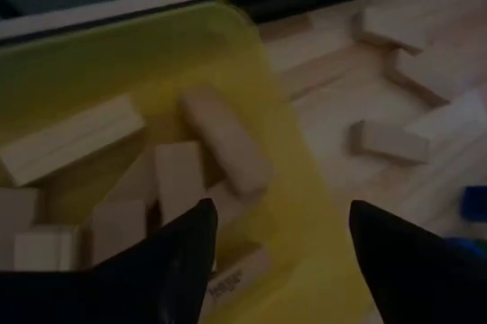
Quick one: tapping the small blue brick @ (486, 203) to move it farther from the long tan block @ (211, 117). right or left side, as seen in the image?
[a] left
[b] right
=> [a] left
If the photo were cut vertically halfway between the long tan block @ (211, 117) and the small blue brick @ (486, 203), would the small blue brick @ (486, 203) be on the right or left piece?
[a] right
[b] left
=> [a] right
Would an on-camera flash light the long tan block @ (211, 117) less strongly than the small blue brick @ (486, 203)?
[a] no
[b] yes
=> [a] no
